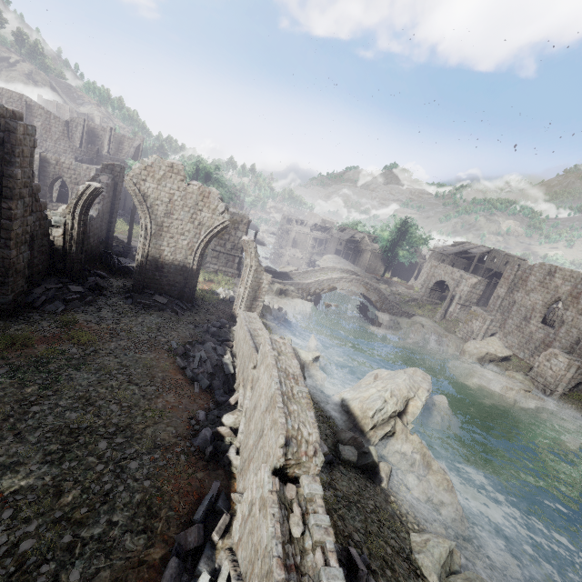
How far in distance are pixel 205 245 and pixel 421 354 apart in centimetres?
2376

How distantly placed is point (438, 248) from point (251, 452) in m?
55.0

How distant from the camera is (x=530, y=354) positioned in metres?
28.9

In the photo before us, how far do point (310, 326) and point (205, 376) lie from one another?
17.9m

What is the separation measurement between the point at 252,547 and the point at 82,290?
14.8 meters

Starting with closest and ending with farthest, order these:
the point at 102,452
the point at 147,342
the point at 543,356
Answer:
the point at 102,452 < the point at 147,342 < the point at 543,356

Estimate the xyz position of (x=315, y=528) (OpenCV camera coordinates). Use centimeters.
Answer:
(33, 321, 393)

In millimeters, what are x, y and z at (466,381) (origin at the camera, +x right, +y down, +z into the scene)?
(15325, 7880, 25344)

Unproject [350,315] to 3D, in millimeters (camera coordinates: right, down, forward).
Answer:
(7446, 3012, 36375)

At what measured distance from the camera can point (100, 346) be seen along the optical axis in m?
11.0

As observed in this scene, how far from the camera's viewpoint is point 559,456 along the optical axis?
18109 mm

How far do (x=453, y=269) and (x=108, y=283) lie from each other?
39.7 metres

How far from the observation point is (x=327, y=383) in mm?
17828

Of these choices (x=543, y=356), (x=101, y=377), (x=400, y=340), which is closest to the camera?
(x=101, y=377)

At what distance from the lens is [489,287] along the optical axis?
1825 inches

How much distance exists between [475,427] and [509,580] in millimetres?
11031

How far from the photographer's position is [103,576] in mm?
4742

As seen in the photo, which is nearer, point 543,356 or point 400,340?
point 543,356

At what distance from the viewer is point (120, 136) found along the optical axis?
2176 inches

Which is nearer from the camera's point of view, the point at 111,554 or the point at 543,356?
the point at 111,554

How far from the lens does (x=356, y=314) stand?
3722 centimetres

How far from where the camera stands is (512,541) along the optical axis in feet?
38.1
